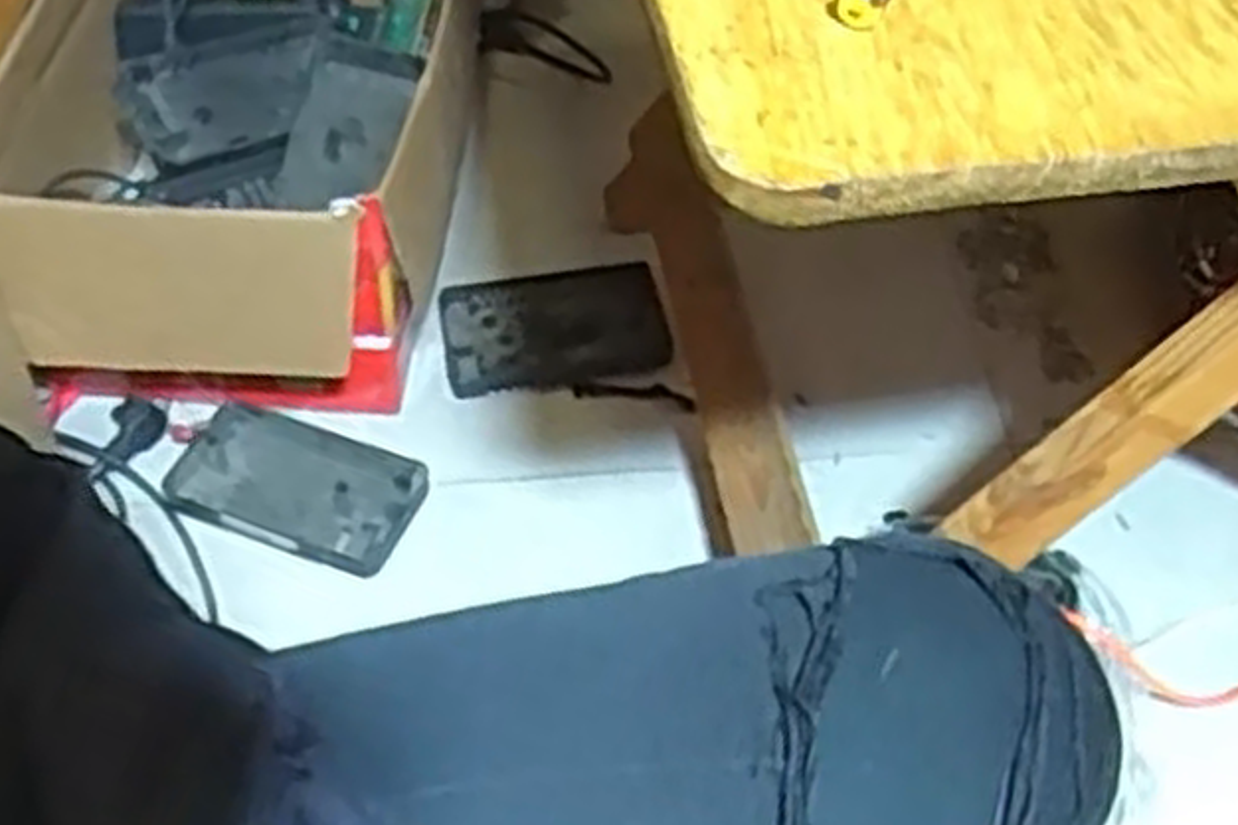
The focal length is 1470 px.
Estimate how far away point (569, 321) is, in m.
1.058
